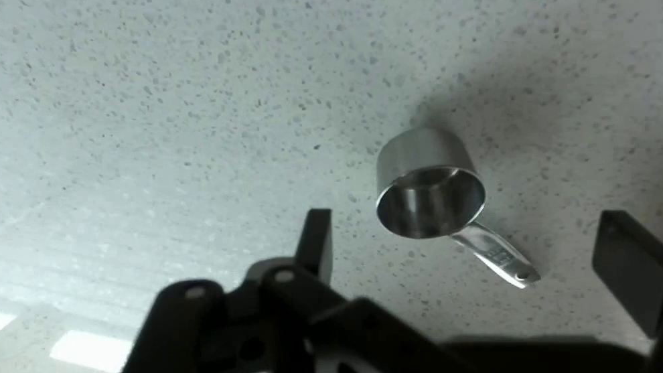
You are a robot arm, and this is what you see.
camera to pixel (x=445, y=150) distance pls
Answer in m. -> 0.235
Of the two, pixel (x=128, y=81) and pixel (x=139, y=215), which one is farther back? -> pixel (x=139, y=215)
What distance is the measuring cup seen at (x=430, y=185) from the camera at? Answer in m. -> 0.266
Can you tell how far the counter seen at (x=138, y=102) is from the camera? Answer in m. -> 0.292
